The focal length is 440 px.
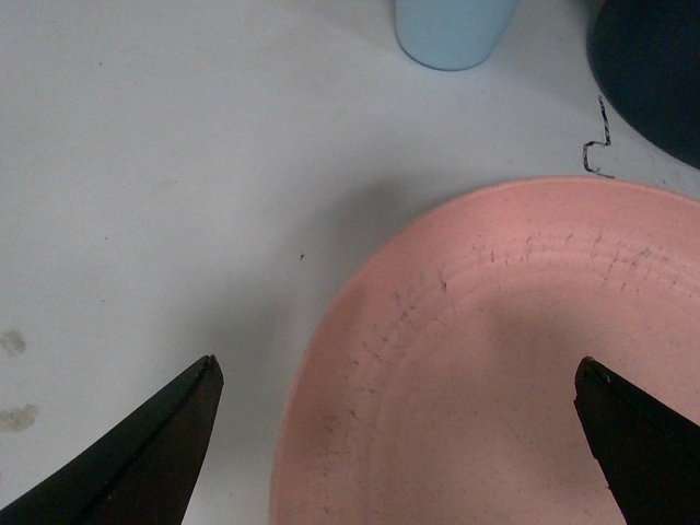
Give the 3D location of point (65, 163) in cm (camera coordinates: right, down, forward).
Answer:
(-13.9, -5.2, 21.1)

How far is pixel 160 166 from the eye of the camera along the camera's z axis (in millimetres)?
211

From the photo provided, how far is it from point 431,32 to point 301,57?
0.07m

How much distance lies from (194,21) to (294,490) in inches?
10.06

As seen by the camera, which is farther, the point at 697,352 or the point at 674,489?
the point at 697,352

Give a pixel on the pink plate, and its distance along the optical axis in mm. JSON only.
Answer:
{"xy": [514, 362], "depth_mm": 170}

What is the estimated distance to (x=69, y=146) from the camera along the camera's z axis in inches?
8.49

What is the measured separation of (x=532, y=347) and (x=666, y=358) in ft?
0.18

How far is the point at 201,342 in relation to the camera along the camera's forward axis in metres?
0.18

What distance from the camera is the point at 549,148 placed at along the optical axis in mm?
220

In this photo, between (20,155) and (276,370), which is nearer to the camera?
(276,370)

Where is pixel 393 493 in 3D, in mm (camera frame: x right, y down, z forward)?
(15, 78, 150)

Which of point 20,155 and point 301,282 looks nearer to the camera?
point 301,282

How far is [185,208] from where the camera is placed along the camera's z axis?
7.96 inches

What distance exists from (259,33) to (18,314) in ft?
0.62

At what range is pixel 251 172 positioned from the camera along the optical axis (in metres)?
0.21

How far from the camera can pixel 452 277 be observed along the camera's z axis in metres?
0.18

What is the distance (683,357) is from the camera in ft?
0.57
